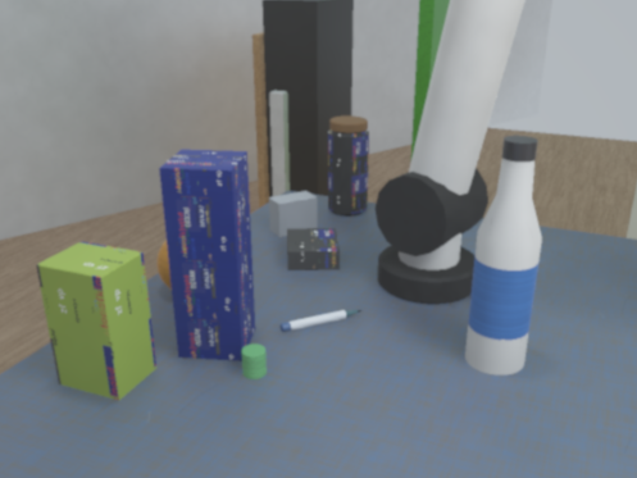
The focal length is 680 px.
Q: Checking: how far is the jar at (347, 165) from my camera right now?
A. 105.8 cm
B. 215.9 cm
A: A
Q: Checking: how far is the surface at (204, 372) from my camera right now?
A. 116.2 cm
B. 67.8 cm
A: B
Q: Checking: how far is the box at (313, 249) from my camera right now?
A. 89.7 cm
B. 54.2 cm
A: A
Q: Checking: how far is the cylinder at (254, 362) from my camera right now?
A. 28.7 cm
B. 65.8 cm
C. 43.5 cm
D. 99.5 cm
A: B
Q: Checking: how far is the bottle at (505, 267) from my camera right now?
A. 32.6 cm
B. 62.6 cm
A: B
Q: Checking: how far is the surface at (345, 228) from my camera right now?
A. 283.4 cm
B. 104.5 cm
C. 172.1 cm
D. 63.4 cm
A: B
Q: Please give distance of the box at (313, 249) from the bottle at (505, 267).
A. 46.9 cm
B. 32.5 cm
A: B
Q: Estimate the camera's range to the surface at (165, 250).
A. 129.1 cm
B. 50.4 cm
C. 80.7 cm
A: C
